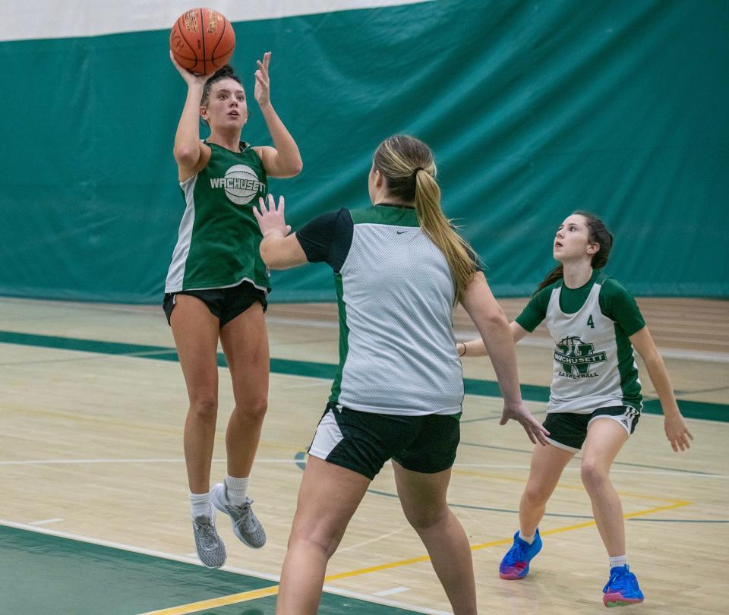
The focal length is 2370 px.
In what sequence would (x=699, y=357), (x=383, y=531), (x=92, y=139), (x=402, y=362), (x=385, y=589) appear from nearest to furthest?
(x=402, y=362), (x=385, y=589), (x=383, y=531), (x=699, y=357), (x=92, y=139)

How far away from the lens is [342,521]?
18.0ft

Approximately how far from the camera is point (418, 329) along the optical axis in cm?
561

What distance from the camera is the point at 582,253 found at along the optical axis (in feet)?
25.9

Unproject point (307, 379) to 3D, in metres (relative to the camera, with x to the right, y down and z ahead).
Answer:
(-0.39, 0.49, 16.23)

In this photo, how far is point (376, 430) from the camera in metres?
5.54

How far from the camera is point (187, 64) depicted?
805 centimetres

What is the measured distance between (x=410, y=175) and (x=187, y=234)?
2157 mm

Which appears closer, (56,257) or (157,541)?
(157,541)

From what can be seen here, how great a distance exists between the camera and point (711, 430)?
42.5ft

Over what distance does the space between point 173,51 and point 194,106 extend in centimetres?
73

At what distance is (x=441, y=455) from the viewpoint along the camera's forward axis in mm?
5686

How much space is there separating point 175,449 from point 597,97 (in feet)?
30.1

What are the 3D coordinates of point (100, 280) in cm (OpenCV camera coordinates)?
(-283, -29, 2537)

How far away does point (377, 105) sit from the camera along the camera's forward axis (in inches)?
863

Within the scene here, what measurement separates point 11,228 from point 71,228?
1.34 m

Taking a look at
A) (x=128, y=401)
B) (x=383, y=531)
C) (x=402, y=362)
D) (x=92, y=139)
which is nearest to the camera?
(x=402, y=362)

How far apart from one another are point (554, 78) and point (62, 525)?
12162mm

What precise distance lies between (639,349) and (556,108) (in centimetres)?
1293

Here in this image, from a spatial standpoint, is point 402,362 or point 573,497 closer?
point 402,362

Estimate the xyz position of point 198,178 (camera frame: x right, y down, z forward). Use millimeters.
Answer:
(-542, -420, 7737)

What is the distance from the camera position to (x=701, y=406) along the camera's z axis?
14.3 m

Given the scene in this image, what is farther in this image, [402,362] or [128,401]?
[128,401]
